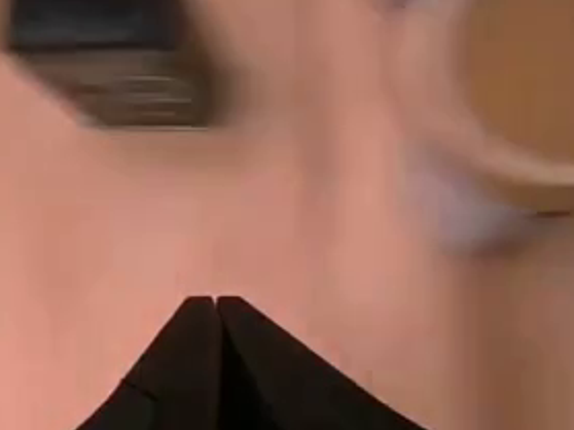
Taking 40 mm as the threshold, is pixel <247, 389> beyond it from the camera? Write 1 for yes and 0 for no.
1

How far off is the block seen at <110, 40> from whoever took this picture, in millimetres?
192 mm.

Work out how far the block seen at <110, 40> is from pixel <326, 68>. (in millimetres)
101 mm.

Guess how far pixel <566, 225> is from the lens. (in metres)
0.249 m.

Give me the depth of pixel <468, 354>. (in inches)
9.6 in.

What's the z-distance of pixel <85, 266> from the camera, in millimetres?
265 mm.

